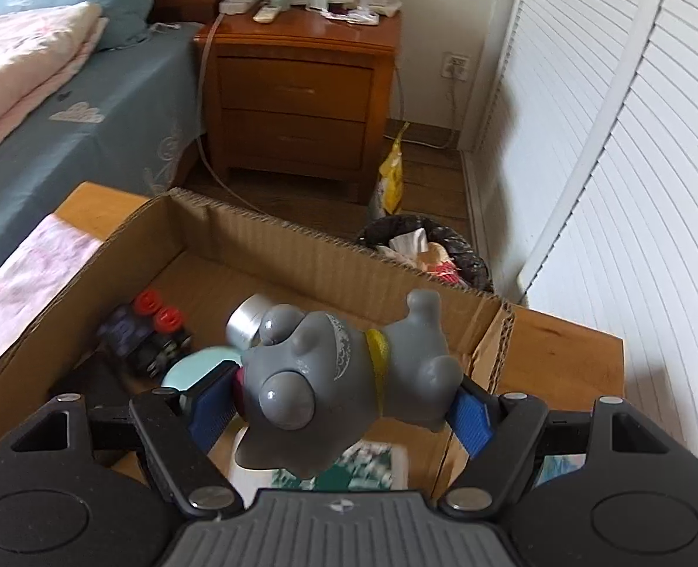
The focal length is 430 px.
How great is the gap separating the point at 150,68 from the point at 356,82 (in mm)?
470

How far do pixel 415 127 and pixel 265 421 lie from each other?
1460mm

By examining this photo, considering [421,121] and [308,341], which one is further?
[421,121]

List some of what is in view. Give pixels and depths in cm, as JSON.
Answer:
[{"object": "open cardboard box", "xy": [263, 245], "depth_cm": 29.6}]

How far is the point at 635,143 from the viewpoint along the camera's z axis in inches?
17.52

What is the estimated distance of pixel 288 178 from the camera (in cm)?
125.2

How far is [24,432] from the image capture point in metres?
0.06

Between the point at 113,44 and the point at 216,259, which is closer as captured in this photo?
the point at 216,259

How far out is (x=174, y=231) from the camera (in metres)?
0.32

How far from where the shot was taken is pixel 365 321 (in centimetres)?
30.6

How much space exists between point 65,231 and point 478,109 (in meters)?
1.31

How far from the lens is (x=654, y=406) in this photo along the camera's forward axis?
35.6cm

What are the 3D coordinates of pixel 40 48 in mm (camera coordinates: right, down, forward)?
(-655, -494, 652)

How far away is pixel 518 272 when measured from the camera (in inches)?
35.62

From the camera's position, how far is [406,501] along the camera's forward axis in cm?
5.6

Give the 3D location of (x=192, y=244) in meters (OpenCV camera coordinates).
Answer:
(-0.122, -0.030, 0.324)

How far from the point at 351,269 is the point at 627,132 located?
0.45m
